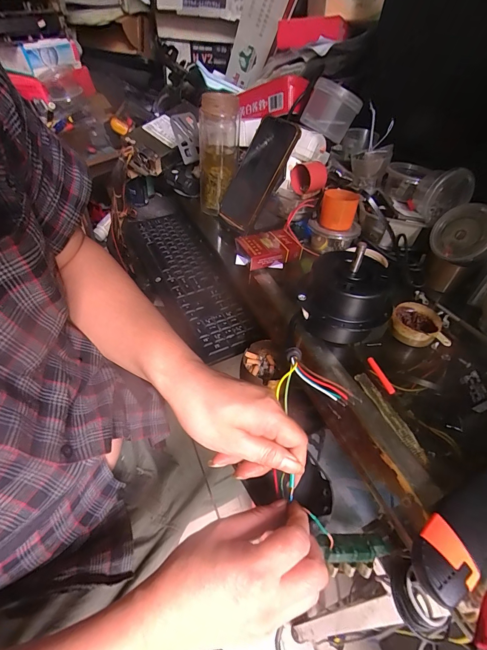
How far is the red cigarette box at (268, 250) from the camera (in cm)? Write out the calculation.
Edges: (241, 255), (299, 242)
Real size ≈ 8.9 cm
Size in pixels = √((299 - 241)² + (255 - 242)²) = 59 px
Focal length ≈ 330 px
Distance from the camera = focal length · real size / size in pixels = 330 · 8.9 / 59 = 49.8 cm
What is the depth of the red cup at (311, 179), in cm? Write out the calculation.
Edges: (290, 178), (327, 178)
Real size ≈ 5.9 cm
Size in pixels = 327 - 290 = 37 px
Distance from the camera = focal length · real size / size in pixels = 330 · 5.9 / 37 = 52.6 cm
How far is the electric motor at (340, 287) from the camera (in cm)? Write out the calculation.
Edges: (359, 243), (359, 343)
Real size ≈ 11.4 cm
Size in pixels = 343 - 243 = 100 px
Distance from the camera = focal length · real size / size in pixels = 330 · 11.4 / 100 = 37.6 cm
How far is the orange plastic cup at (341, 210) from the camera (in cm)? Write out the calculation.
Edges: (343, 189), (332, 231)
Real size ≈ 6.5 cm
Size in pixels = √((343 - 332)² + (231 - 189)²) = 43 px
Distance from the camera = focal length · real size / size in pixels = 330 · 6.5 / 43 = 49.9 cm
